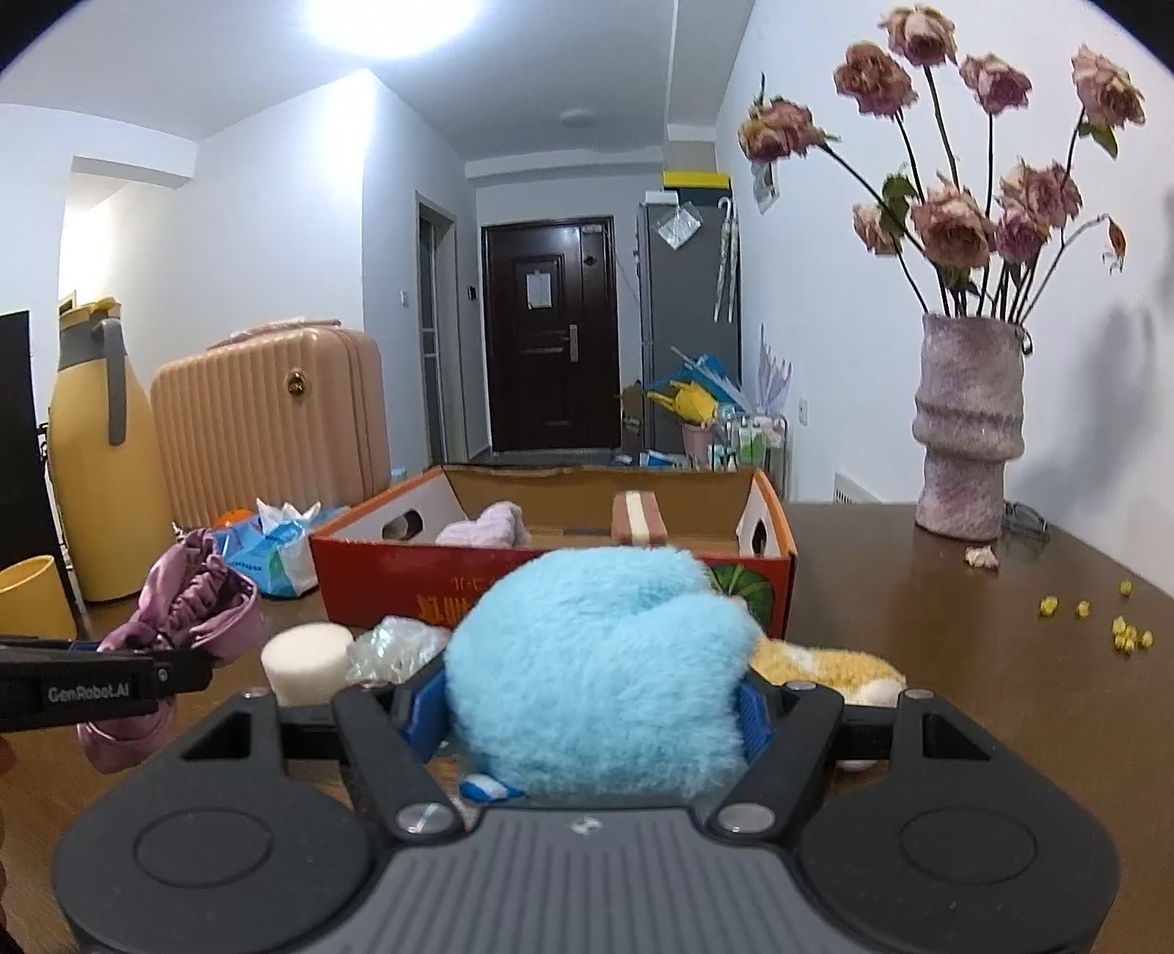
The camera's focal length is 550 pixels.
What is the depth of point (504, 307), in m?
4.525
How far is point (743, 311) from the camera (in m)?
2.715
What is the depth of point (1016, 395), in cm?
42.6
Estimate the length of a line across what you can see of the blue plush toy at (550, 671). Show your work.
Physical size ≈ 6.6 cm
Endpoints: (445, 671), (745, 673)
Size in the image = √((745 − 445)² + (673 − 671)²) = 300 px
